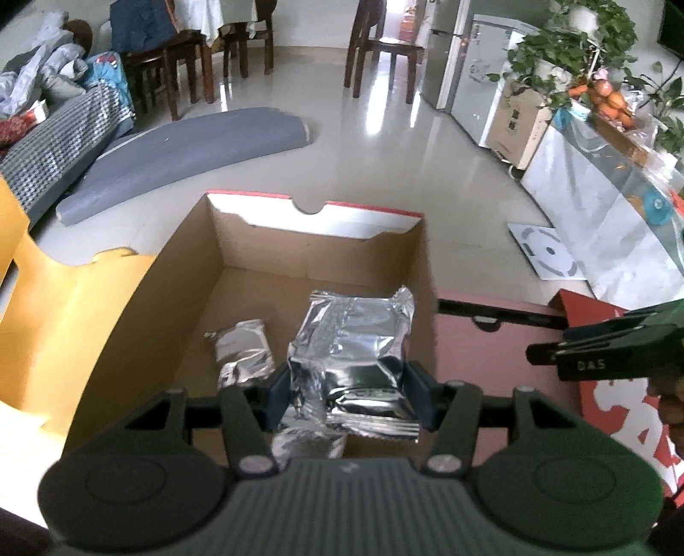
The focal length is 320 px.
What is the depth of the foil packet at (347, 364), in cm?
14.3
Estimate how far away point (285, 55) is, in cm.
276.4
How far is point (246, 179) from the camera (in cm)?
99.1
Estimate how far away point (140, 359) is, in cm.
22.8
